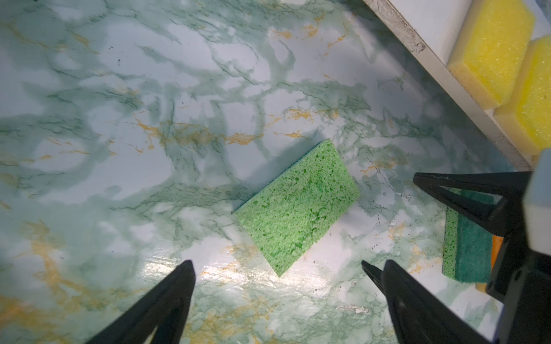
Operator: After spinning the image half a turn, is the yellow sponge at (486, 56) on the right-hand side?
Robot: no
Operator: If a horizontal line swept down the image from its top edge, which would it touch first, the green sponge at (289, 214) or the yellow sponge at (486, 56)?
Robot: the yellow sponge
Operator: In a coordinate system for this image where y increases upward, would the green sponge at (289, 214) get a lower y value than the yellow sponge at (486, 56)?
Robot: yes
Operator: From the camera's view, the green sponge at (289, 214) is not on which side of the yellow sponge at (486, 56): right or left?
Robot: right
